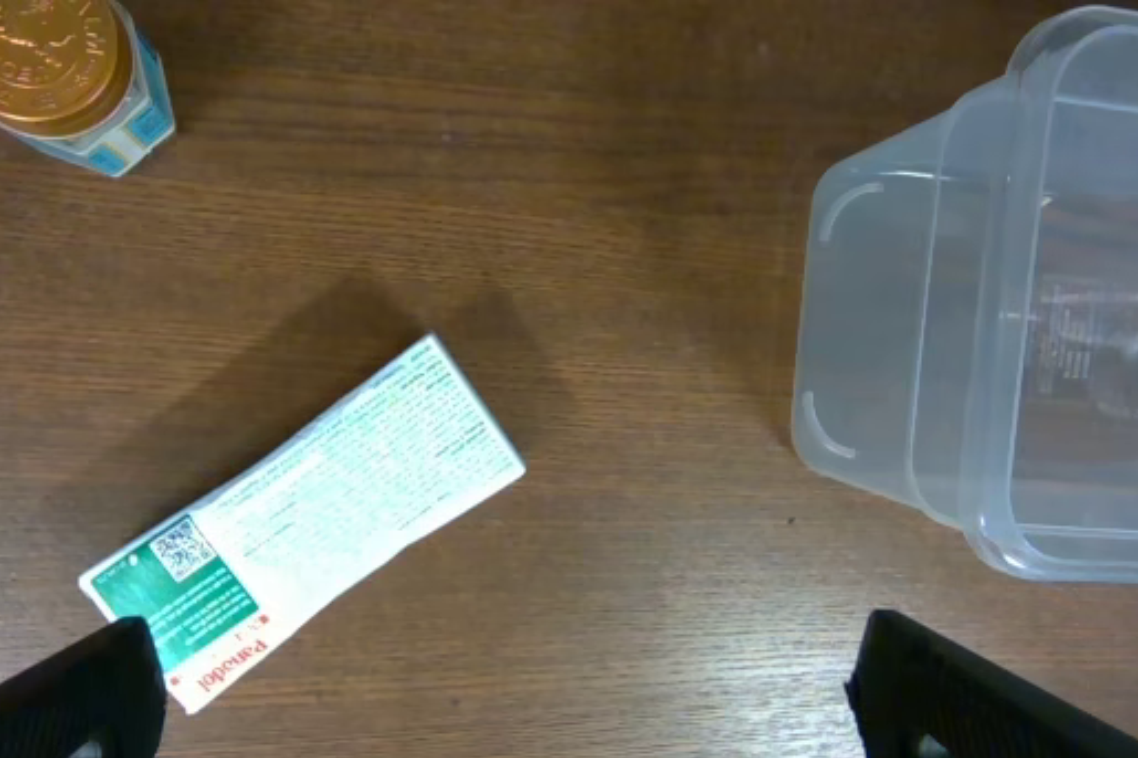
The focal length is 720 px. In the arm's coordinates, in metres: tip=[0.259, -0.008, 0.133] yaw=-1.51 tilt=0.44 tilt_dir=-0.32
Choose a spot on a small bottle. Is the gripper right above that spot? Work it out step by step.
Small bottle: at (54, 65)
Going straight down, the gripper lands at: (442, 496)
Offset right in the image ≈ -0.092 m
Offset up in the image ≈ 0.107 m
Image right, in the arm's axes = (cos(yaw), sin(yaw)) = (cos(-1.51), sin(-1.51)) = (0.061, -0.998)
Image up, in the arm's axes = (-sin(yaw), cos(yaw)) = (0.998, 0.061)
Move = offset right * image right + offset up * image up = -0.092 * (0.061, -0.998) + 0.107 * (0.998, 0.061) = (0.101, 0.098) m
New position = tip + move = (0.259, -0.008) + (0.101, 0.098) = (0.360, 0.090) m
Length of the move = sqrt(0.101^2 + 0.098^2) = 0.141 m
Lined up (within 0.02 m)? 0.141 >= 0.02, so no
